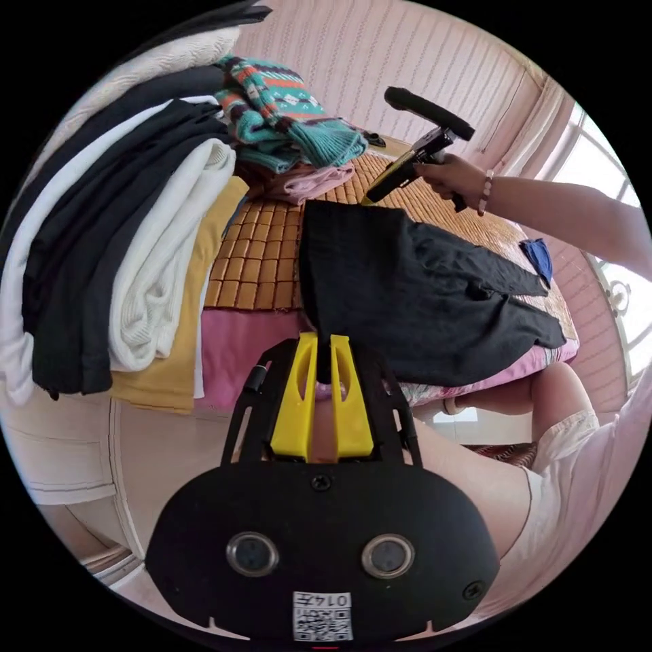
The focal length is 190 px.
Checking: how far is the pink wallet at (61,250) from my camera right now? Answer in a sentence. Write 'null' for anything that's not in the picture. null
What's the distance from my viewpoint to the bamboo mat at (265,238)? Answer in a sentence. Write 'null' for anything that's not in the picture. The bamboo mat at (265,238) lies at roughly 11.2 inches from the camera.
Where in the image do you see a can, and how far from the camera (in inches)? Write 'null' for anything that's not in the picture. null
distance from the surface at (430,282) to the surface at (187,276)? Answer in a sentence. distance from the surface at (430,282) to the surface at (187,276) is roughly 13.7 inches
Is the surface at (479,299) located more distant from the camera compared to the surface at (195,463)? no
